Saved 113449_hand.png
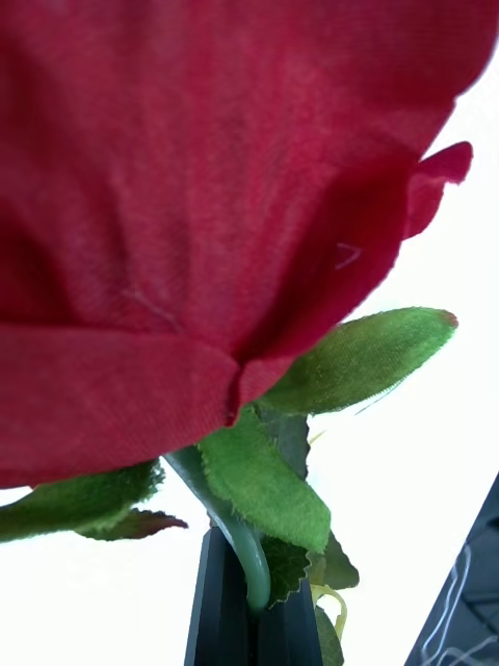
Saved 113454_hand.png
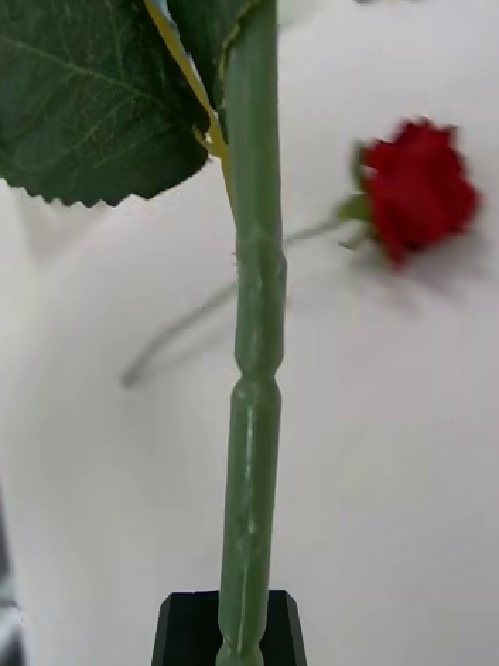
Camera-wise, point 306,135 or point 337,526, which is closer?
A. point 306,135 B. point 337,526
B. point 337,526
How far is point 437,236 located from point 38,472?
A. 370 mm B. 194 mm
A. 370 mm
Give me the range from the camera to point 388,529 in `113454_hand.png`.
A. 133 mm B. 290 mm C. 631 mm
B. 290 mm
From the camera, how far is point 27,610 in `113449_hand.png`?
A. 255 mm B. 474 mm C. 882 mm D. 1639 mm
A. 255 mm
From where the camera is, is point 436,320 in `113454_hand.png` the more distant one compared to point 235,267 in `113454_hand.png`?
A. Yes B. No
B. No
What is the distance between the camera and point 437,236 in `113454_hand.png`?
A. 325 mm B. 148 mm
A. 325 mm
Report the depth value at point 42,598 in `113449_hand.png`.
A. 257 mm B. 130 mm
A. 257 mm
